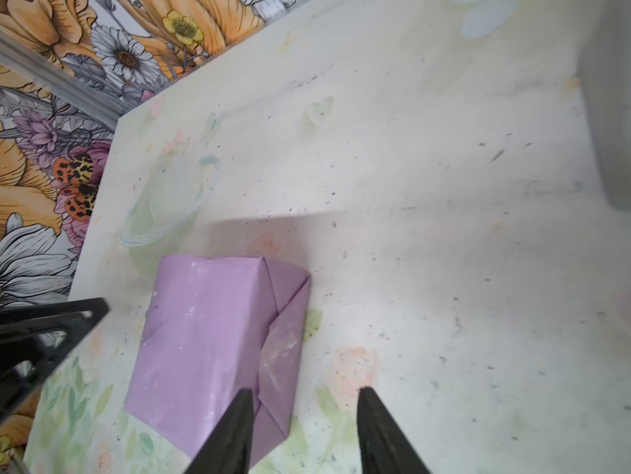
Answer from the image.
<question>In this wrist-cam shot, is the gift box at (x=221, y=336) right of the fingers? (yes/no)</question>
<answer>no</answer>
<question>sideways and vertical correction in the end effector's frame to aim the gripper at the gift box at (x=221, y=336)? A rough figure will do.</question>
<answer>The gripper should go 0.06 metres to the left and 0.05 metres down.</answer>
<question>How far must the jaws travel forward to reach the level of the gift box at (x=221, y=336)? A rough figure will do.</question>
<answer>The gift box at (x=221, y=336) is 0.09 metres ahead.</answer>
